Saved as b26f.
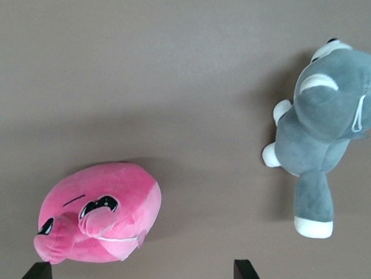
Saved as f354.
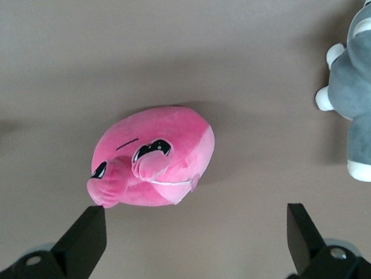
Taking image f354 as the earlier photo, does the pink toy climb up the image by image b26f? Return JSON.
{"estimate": "no"}

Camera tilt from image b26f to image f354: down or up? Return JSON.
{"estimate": "down"}

